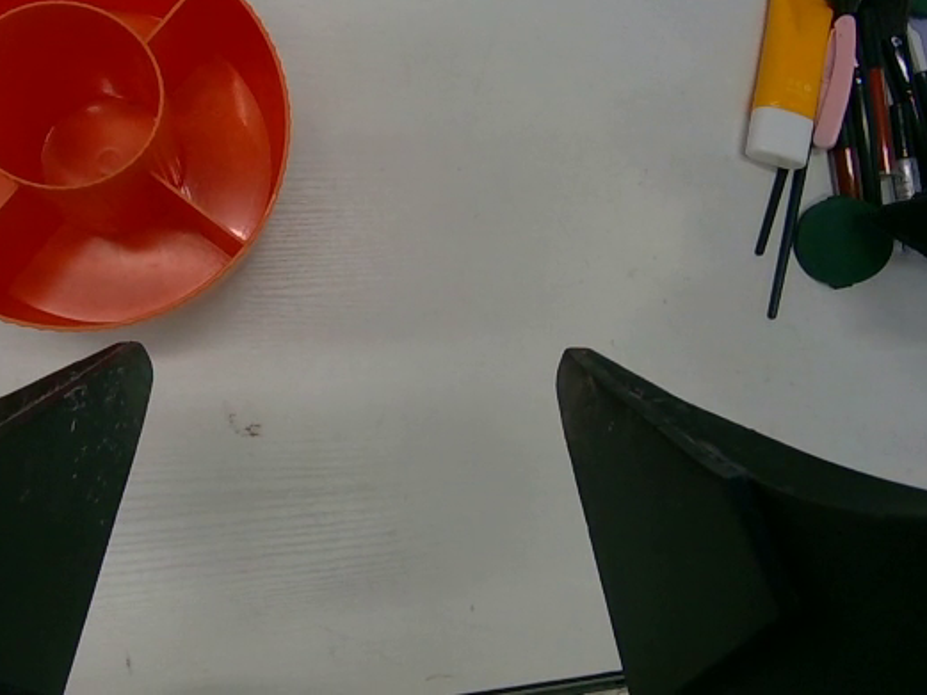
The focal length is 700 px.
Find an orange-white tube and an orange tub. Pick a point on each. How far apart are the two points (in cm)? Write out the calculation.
Orange-white tube: pixel (799, 18), depth ≈ 40.2 cm
Orange tub: pixel (68, 116), depth ≈ 29.2 cm
Offset in the image plane ≈ 38.7 cm
Depth offset = 40.2 − 29.2 = 11.0 cm
Straight-line distance = √(offset in the image plane² + depth offset²) = √(38.7² + 11.0²) = 40.2 cm
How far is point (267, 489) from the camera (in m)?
0.330
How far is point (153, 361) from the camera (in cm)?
32.5
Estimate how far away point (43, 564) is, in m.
0.104
